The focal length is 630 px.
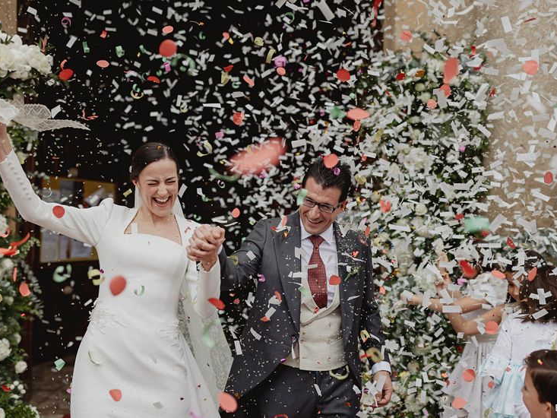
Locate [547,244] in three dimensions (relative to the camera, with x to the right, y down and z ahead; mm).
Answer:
(1958, 257, 4502)

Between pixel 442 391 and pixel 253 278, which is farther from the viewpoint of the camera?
pixel 442 391

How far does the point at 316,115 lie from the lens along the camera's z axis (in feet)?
18.9

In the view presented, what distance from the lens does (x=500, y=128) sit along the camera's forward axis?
16.5 feet

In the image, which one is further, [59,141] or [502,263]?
[59,141]

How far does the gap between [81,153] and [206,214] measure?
178 cm

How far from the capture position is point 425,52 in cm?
481

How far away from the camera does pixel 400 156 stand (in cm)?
473

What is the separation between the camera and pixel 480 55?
4.94 m

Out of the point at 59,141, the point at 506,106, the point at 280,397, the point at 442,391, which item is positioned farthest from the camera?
the point at 59,141

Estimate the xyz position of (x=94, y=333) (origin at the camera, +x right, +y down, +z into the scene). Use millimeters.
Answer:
(-820, 555, 2825)

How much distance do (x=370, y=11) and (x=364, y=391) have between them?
3320 millimetres

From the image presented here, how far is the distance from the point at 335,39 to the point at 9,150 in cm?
370

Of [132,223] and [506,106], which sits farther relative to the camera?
[506,106]

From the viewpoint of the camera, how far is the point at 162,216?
296 centimetres

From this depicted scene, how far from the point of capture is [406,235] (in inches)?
183

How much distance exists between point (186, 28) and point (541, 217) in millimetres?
4390

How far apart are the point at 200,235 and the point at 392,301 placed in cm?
267

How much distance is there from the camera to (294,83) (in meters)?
5.52

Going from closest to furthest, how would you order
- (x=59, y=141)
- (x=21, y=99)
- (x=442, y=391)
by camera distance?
(x=21, y=99) → (x=442, y=391) → (x=59, y=141)

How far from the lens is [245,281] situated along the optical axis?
9.67ft

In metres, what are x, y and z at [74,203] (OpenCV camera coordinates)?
(-2.58, -0.07, 8.01)

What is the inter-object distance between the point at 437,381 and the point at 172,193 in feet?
8.92
